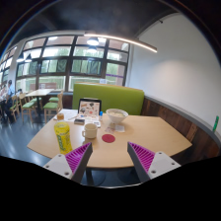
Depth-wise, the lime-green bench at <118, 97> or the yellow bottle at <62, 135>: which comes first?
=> The yellow bottle is nearer.
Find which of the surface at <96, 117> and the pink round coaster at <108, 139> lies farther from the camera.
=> My answer is the surface at <96, 117>.
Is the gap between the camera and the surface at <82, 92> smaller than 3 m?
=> yes
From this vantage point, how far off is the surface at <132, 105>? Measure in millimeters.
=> The surface at <132, 105> sits about 1638 mm away.
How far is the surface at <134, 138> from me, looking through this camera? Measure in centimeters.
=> Depth: 59.0 cm.
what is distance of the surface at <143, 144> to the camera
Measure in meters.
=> The surface at <143, 144> sits about 0.528 m away.
